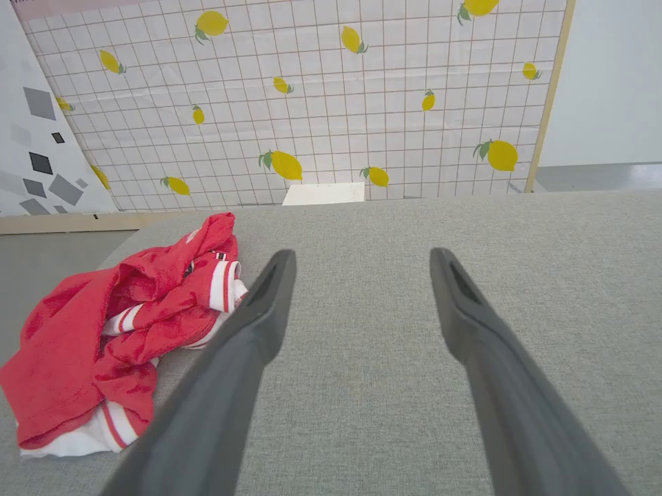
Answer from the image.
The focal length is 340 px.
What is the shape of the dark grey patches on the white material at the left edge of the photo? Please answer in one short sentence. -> The patches are four-sided, resembling squares or diamonds.
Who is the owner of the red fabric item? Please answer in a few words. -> Cannot tell from the photo.
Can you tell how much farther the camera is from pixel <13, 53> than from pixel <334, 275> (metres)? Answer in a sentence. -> The offset in depth of pixel <13, 53> relative to pixel <334, 275> is 0.503 m.
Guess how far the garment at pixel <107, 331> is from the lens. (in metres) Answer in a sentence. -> The estimated depth of the garment at pixel <107, 331> from the camera is 0.266 m.
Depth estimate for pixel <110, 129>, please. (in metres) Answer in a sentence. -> In this image, the depth of pixel <110, 129> is roughly 0.946 m.
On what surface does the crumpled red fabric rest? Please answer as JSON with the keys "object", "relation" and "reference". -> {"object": "crumpled red fabric", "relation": "on", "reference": "grey surface"}
